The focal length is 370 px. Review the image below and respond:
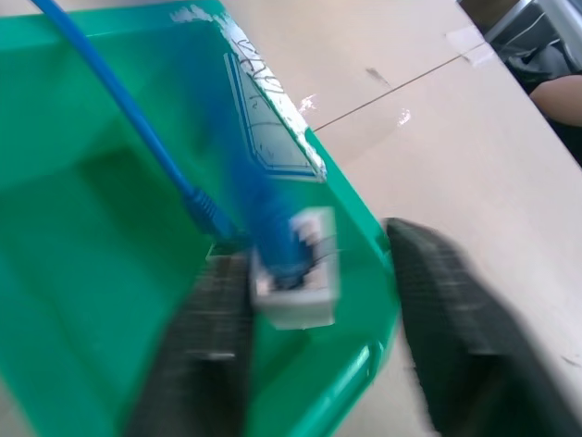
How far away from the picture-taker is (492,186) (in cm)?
36.7

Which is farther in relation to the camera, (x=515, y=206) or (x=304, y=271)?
(x=515, y=206)

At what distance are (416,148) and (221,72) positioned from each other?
0.730ft

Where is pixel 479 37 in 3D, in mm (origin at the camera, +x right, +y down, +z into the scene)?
(275, -264, 527)

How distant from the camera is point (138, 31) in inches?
5.58

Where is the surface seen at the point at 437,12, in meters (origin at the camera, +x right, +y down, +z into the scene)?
(0.199, -0.281, 0.494)

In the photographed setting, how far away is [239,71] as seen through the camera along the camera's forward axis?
0.163m

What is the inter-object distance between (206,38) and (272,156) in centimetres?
6.0

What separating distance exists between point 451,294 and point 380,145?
0.262 meters

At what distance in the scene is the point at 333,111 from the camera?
302 mm

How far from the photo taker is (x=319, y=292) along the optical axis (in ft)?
0.280

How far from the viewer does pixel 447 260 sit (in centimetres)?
7.3

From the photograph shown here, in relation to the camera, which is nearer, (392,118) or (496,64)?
(392,118)

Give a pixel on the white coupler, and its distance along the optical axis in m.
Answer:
(300, 285), 0.086 m

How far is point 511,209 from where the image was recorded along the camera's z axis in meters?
0.364

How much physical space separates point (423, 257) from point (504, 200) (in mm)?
349

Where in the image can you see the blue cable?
[143,127]

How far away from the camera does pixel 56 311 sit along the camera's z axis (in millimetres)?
154
